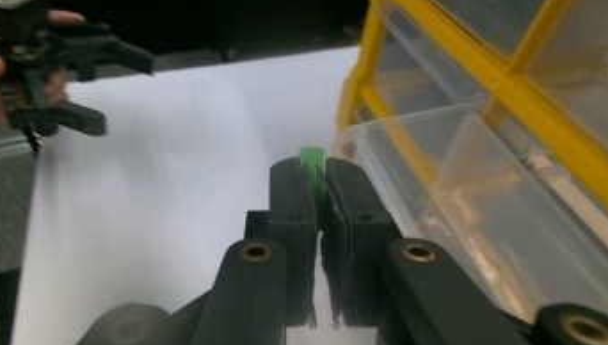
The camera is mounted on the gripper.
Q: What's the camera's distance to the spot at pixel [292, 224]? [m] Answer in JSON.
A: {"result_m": 0.078}
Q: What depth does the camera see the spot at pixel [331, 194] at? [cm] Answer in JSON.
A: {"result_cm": 9.4}
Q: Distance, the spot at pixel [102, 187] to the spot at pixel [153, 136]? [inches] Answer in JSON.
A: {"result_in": 3.4}
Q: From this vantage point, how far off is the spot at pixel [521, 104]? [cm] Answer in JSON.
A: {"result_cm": 19.8}
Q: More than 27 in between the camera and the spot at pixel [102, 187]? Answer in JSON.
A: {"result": false}
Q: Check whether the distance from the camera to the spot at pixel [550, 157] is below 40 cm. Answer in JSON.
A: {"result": true}
